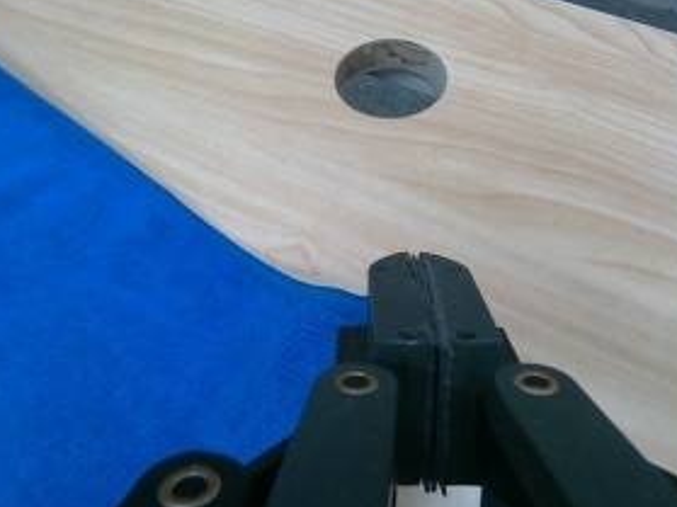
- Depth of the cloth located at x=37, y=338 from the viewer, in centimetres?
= 18.6
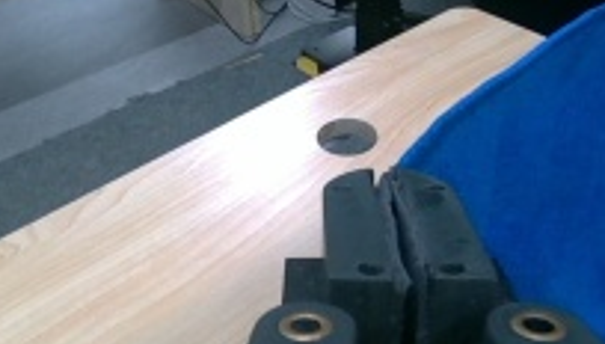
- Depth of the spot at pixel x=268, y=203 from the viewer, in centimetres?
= 47.2
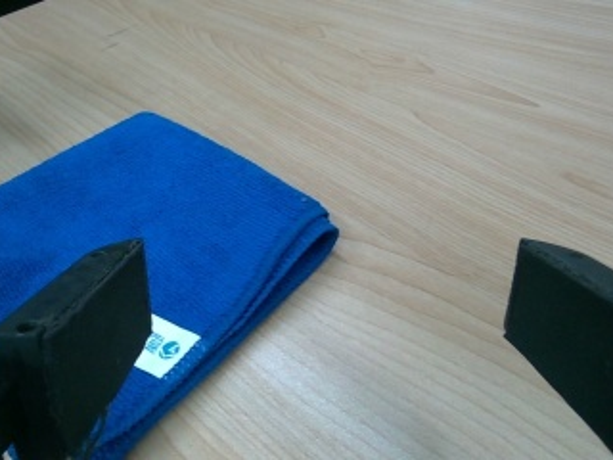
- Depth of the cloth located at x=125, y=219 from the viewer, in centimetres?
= 19.9
